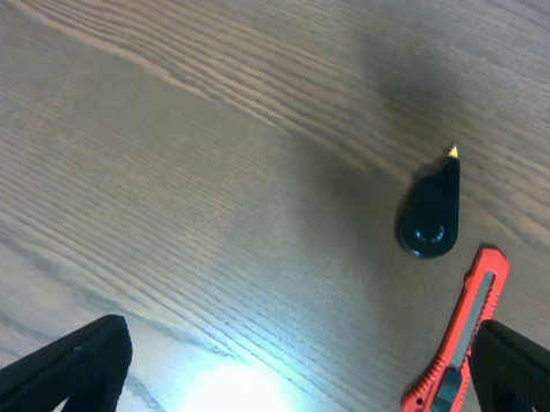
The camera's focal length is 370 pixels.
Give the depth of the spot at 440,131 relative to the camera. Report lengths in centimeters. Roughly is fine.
31 centimeters
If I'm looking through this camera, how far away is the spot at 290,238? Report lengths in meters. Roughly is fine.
0.31 meters
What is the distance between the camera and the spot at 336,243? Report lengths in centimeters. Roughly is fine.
30 centimeters
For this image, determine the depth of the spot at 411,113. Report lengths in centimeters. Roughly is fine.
32 centimeters
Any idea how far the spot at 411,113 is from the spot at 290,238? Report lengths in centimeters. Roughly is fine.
15 centimeters
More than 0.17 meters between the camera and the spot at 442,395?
yes
